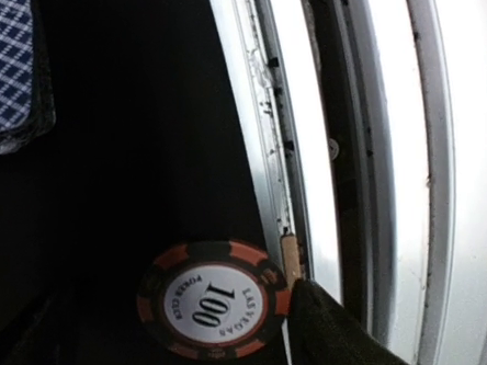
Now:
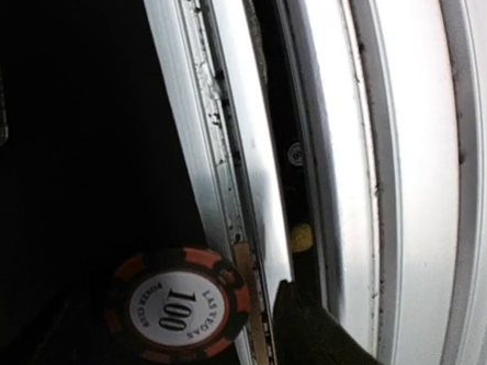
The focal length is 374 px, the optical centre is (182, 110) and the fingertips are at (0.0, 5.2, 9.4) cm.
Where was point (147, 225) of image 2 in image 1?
[194, 217]
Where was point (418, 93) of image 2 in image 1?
[471, 81]
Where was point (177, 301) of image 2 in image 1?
[215, 296]
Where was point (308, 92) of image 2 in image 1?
[366, 80]
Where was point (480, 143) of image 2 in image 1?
out of view
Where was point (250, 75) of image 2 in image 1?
[305, 61]
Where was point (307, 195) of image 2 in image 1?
[357, 188]
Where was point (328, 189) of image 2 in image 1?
[385, 178]
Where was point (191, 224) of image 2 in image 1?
[240, 216]
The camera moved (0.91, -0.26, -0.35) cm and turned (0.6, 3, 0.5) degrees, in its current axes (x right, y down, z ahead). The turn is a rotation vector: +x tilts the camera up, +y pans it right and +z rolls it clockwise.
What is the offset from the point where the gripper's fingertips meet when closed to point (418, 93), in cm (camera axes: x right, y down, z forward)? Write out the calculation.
Same point in image 1: (471, 81)
Lens distortion: too large to triangulate
Depth by eye ≈ 8.2 cm
Right of the camera ≈ 6.0 cm
Down from the camera ≈ -0.4 cm
From the fingertips = (right, down, depth) - fingertips = (6.0, -0.4, 8.2) - (0.0, 5.2, 9.4) = (6.0, -5.6, -1.2) cm
Between the fingers? no
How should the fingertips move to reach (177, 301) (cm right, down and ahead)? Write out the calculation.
Same point in image 1: (215, 296)
Lens distortion: too large to triangulate
Depth by eye ≈ 8.9 cm
Right of the camera ≈ -0.1 cm
Down from the camera ≈ 5.0 cm
From the fingertips = (right, down, depth) - fingertips = (-0.1, 5.0, 8.9) - (0.0, 5.2, 9.4) = (-0.1, -0.2, -0.5) cm
Between the fingers? yes
